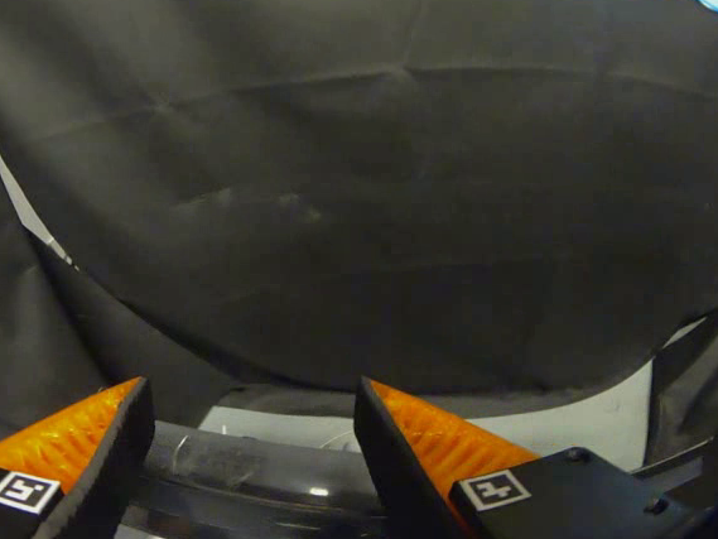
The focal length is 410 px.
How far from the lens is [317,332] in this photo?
2.819 ft

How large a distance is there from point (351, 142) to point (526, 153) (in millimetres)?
271

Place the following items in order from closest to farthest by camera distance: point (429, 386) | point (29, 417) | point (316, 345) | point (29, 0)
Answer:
point (29, 0)
point (29, 417)
point (316, 345)
point (429, 386)

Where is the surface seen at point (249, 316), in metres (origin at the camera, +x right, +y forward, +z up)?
(-0.213, 0.795, -0.109)

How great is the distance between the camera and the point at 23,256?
0.477 meters

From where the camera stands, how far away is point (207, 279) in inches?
27.63

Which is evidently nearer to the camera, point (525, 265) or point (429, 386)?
point (525, 265)

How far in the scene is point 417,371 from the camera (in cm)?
102.6

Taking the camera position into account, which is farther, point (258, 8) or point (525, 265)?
point (525, 265)

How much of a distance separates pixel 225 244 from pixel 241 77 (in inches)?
12.30

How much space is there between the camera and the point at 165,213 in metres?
0.578

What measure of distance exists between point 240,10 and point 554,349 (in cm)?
106.0

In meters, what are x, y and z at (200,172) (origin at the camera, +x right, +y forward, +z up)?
(-0.224, 0.543, 0.159)

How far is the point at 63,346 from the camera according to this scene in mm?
577

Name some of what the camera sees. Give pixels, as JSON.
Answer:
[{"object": "transparent dark washing machine lid", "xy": [250, 499]}]

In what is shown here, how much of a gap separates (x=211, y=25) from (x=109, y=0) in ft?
0.452

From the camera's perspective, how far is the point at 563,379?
43.45 inches

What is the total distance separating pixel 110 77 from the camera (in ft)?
1.304
